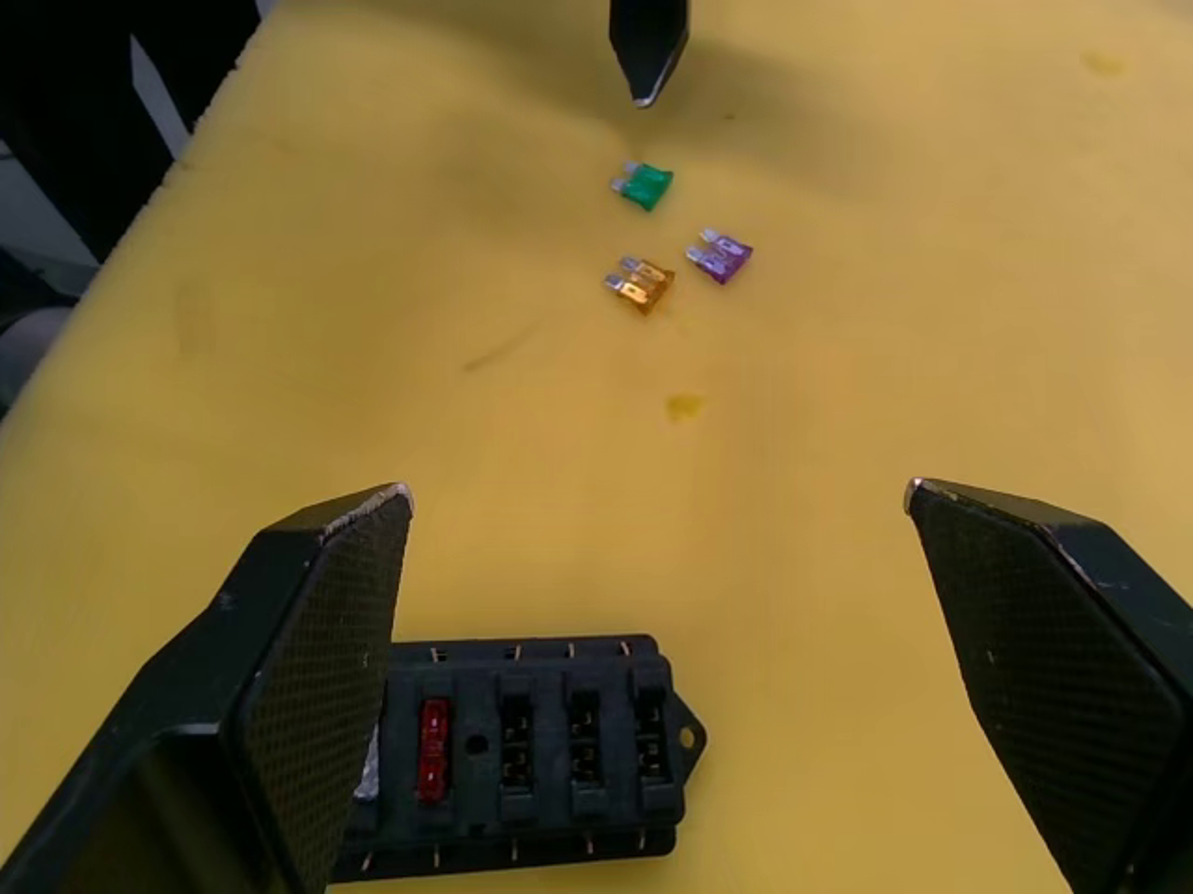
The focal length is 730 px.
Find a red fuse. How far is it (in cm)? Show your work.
Location: (433, 751)
Endpoints: (432, 803), (435, 699)
Apparent span = sqrt((435 - 432)^2 + (803 - 699)^2) = 104 px
Actual span: about 2.0 cm
Distance = focal length * actual span / apparent span = 730 * 2.0 / 104 = 14.0 cm
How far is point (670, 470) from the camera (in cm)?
21.2
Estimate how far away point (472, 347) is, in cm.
22.1
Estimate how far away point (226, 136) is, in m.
0.243
